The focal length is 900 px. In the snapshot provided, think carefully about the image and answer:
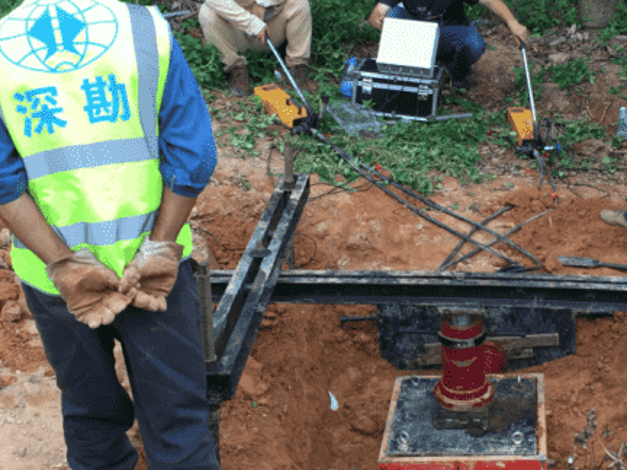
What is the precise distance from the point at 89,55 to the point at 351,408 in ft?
9.43

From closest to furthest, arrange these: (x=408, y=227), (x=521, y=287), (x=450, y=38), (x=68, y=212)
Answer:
1. (x=68, y=212)
2. (x=521, y=287)
3. (x=408, y=227)
4. (x=450, y=38)

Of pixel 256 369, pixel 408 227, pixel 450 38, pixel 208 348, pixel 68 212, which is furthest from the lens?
pixel 450 38

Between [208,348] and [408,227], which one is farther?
[408,227]

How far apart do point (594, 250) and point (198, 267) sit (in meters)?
3.01

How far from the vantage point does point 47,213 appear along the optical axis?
8.64 ft

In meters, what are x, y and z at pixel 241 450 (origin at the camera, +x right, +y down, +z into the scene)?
(-0.31, 0.95, 4.06)

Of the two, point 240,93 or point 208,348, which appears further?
point 240,93

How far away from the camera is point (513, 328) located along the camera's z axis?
498 cm

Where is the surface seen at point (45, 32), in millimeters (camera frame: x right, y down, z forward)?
(-707, -540, 2494)

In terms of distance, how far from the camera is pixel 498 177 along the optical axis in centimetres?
593

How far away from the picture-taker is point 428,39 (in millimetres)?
6520

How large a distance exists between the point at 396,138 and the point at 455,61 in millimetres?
1076

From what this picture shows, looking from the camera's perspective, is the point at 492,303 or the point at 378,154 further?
the point at 378,154

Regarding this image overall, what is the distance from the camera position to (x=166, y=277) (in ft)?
8.63

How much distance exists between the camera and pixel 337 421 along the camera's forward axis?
4755 mm

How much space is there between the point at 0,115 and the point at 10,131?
0.05m

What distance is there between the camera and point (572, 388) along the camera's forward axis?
4663 mm

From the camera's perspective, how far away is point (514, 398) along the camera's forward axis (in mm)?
4359

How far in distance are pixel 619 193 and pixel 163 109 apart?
386 cm

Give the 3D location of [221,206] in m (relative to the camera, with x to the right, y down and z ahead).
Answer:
(-0.55, -0.17, 5.56)

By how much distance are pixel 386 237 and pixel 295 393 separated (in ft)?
4.00

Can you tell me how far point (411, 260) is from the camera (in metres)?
5.27
